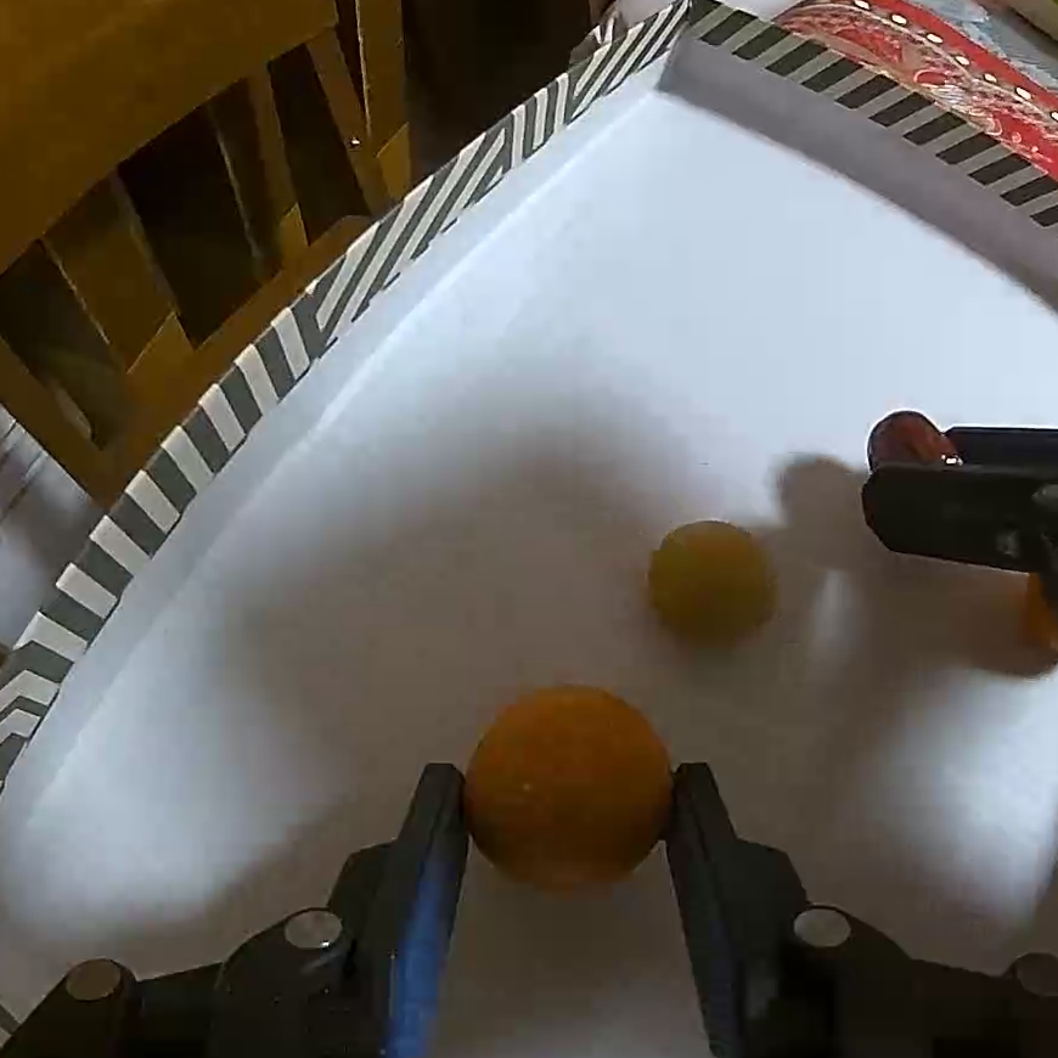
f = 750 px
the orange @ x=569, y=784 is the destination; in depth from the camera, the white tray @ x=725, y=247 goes closer
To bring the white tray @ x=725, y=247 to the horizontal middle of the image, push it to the left.
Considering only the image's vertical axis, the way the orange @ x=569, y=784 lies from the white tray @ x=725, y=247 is down.
